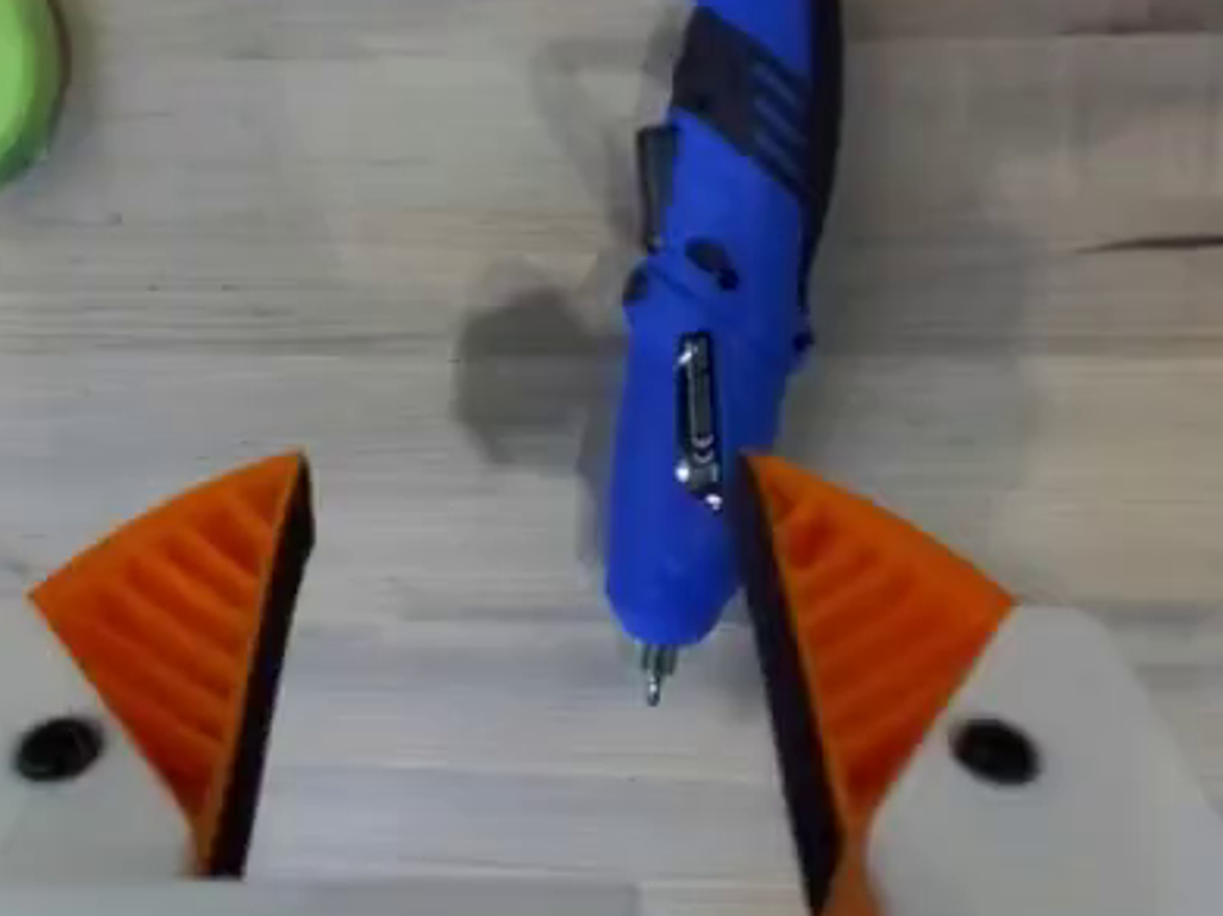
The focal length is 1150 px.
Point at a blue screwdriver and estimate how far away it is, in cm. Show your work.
Location: (736, 161)
Edge pixels: (624, 302), (807, 325)
Span in pixels = sqrt((807 - 624)^2 + (325 - 302)^2) = 184 px
True span: about 5.1 cm
Depth = focal length * true span / span in pixels = 1150 * 5.1 / 184 = 31.9 cm
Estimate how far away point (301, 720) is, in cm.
40.0
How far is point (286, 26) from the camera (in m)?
0.35
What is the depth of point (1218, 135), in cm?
32.7
